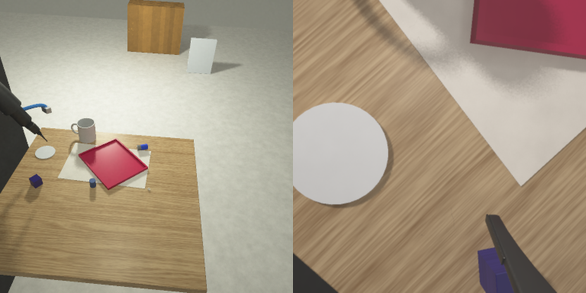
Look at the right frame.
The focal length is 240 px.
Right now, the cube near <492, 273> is 16.0 centimeters from the gripper tips.
